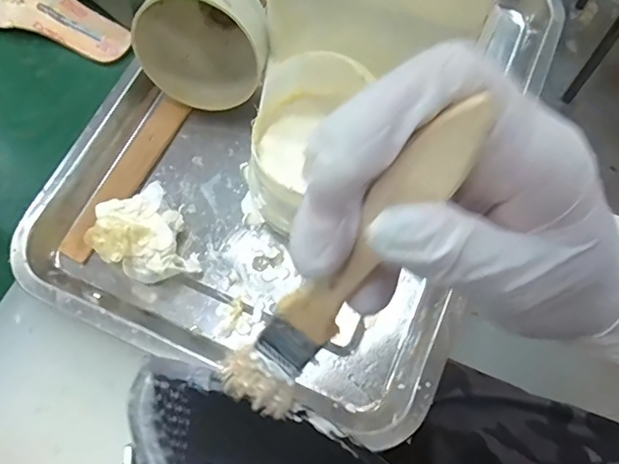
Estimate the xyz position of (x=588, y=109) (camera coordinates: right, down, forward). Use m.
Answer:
(0.650, -0.285, 1.246)

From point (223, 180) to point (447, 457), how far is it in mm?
271

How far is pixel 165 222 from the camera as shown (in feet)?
1.128

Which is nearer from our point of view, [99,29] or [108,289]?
[108,289]

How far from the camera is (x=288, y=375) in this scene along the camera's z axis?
0.662ft

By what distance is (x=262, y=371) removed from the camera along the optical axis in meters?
0.205

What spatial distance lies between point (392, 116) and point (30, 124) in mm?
436

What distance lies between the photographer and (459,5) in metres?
0.264

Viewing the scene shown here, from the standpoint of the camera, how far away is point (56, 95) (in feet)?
1.554

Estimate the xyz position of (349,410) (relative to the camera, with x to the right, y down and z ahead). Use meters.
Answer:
(0.024, 0.109, 0.321)

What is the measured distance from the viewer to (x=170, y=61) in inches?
15.42

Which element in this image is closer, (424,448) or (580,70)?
(424,448)

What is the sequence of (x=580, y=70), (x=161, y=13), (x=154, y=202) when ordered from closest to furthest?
(x=154, y=202) → (x=161, y=13) → (x=580, y=70)

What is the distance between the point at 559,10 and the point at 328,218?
1.212ft

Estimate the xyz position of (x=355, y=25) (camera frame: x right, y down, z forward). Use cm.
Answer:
(2.6, -11.9, 30.3)

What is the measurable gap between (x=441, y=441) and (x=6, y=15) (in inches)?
21.38

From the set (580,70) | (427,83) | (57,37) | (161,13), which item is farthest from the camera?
(580,70)

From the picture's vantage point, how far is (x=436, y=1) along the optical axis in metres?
0.268

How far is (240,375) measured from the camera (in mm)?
210

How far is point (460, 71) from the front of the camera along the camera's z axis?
12.6 cm

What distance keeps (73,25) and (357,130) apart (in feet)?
1.507

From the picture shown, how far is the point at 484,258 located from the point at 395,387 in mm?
199

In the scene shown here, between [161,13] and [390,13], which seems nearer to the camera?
[390,13]
